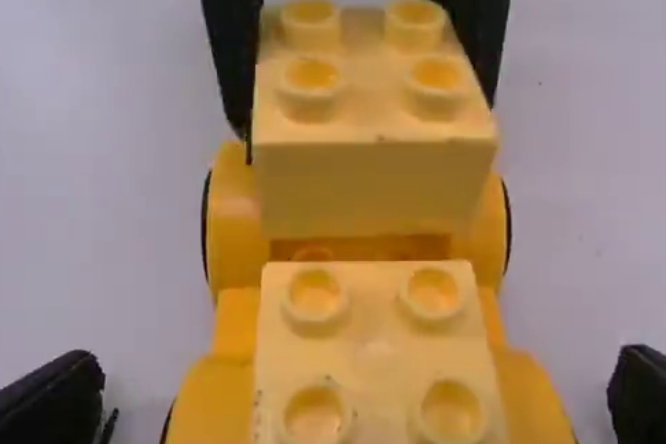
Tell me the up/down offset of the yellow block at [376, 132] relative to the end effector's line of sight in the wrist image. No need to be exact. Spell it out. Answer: Forty-seven millimetres up
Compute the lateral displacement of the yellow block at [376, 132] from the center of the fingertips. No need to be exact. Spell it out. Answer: Two millimetres to the right
